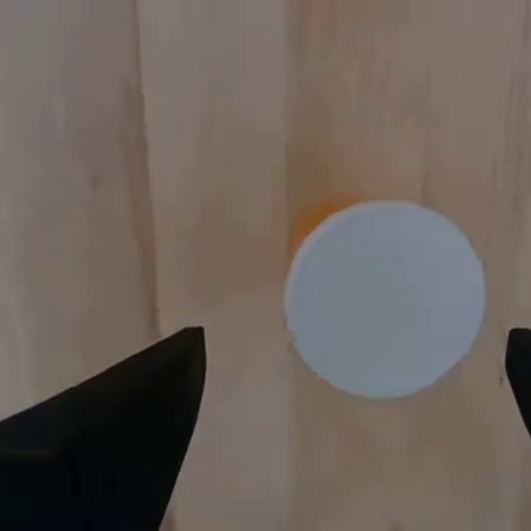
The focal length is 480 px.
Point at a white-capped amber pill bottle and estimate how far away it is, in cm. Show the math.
Location: (387, 300)
Endpoints: (283, 299), (484, 299)
Apparent size = 484 - 283 = 201 px
True size ≈ 4.8 cm
Depth = focal length · true size / apparent size = 480 · 4.8 / 201 = 11.5 cm
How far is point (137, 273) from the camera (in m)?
0.166
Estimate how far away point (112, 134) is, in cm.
15.6
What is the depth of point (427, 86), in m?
0.163
